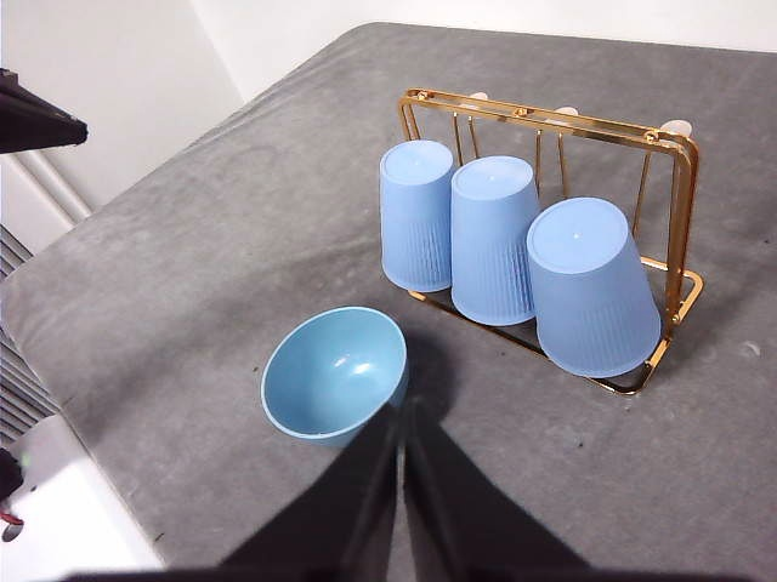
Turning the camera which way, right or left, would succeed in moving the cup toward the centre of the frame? right
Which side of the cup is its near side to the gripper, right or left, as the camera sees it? left
